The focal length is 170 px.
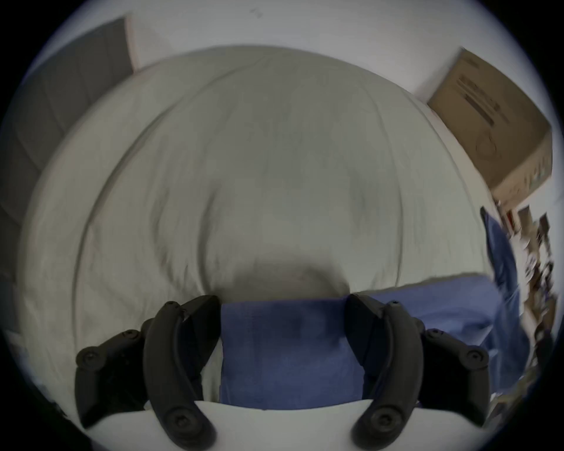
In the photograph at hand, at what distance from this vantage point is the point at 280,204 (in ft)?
0.33

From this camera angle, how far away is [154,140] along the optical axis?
0.11 meters

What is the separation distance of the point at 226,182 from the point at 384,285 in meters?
0.12

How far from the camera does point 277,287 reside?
0.08 m

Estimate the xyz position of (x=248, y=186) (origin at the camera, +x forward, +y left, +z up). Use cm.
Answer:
(10.1, 2.1, 2.5)

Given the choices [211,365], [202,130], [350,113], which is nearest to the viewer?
[211,365]

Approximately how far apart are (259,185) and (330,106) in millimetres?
141

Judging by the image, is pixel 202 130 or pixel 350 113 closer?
pixel 202 130

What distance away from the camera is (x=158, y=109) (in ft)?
0.42

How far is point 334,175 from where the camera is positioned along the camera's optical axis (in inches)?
4.44

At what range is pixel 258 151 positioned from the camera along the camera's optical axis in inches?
4.42

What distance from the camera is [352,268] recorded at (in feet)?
0.29

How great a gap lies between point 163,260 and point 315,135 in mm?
145

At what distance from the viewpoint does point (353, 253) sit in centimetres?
9.3

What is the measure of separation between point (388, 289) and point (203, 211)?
0.414ft

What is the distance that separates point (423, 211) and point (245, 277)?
0.509 feet

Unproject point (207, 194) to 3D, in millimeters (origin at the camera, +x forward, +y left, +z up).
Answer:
(96, 46, 20)

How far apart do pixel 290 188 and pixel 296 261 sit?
0.05 metres

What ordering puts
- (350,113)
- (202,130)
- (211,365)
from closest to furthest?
(211,365), (202,130), (350,113)

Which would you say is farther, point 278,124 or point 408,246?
point 278,124

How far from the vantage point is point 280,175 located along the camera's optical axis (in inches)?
4.19

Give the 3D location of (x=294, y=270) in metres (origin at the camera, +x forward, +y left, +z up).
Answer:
(0.086, -0.006, -0.023)

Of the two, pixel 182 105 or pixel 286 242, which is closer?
pixel 286 242
